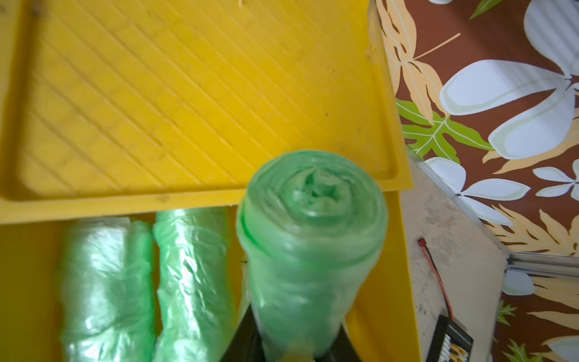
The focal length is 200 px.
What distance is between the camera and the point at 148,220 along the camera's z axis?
4.41 inches

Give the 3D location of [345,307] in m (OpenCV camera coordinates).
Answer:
(0.019, 0.039, 0.067)

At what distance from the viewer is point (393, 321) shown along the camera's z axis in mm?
132

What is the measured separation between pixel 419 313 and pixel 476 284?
169 millimetres

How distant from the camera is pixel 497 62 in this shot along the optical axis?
0.926ft

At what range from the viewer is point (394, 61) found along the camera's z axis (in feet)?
1.173

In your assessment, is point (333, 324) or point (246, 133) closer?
point (333, 324)

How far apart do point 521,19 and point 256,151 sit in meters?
0.371

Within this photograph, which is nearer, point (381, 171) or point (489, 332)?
point (381, 171)

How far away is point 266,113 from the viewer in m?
0.101

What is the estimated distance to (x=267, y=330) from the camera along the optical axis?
2.66 inches

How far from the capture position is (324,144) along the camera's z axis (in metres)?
0.107

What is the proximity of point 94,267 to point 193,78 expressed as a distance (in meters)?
0.093

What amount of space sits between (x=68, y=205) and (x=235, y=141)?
0.197 feet

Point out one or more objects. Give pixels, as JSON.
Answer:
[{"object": "green roll", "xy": [313, 238]}]

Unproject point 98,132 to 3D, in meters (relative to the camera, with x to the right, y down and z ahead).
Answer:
(-0.071, -0.017, 0.076)

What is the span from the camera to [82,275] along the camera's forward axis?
0.302 ft

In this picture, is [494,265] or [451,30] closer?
[451,30]
